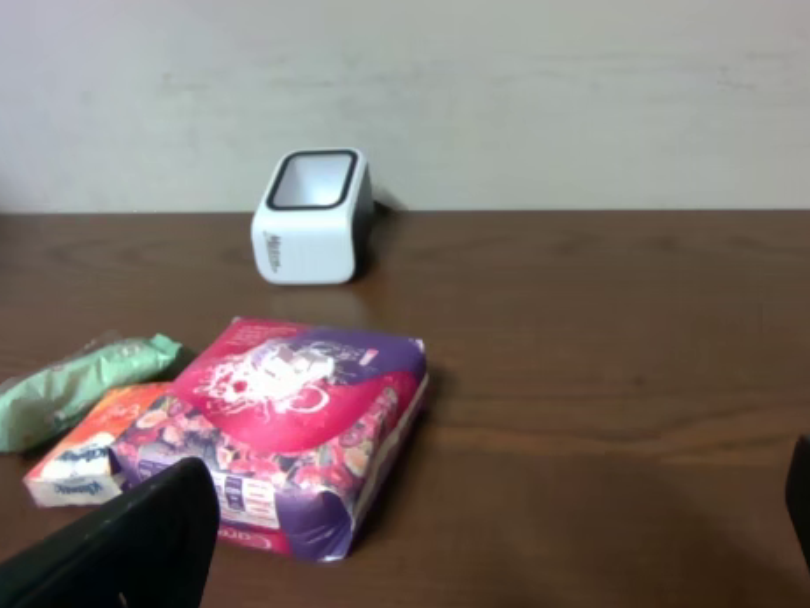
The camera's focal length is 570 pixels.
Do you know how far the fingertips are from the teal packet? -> roughly 0.351 m
